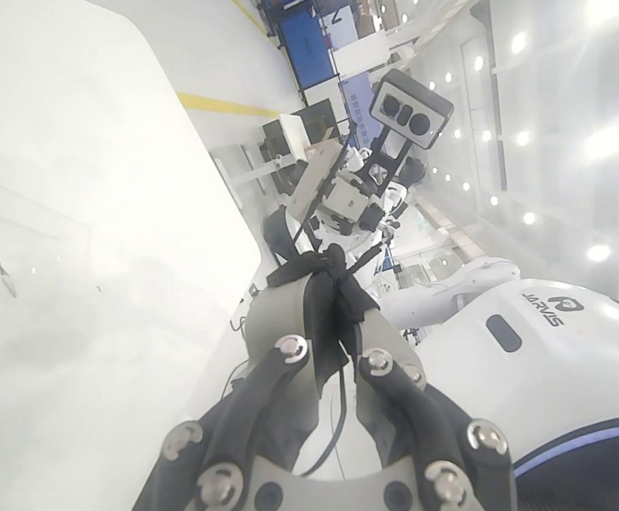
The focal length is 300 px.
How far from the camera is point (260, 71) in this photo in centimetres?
435.8

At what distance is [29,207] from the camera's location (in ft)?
1.285

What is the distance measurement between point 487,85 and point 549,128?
5.015 ft

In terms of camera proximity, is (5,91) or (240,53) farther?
(240,53)

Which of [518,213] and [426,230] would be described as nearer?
[518,213]

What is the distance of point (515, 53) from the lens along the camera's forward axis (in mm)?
4346

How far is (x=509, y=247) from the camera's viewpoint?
5021mm

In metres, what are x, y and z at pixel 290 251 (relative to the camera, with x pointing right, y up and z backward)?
(-0.144, 0.017, -2.711)

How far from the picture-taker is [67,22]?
0.559m

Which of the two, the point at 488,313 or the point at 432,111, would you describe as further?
the point at 488,313

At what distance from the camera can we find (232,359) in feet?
5.718

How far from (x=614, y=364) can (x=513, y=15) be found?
5885 millimetres

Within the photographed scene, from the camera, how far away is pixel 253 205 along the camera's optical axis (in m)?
2.754

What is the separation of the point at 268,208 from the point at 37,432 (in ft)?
9.193

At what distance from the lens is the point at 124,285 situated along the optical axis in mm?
463

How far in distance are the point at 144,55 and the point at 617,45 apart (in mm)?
4651

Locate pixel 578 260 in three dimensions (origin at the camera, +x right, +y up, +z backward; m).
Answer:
(3.752, -0.083, -3.789)
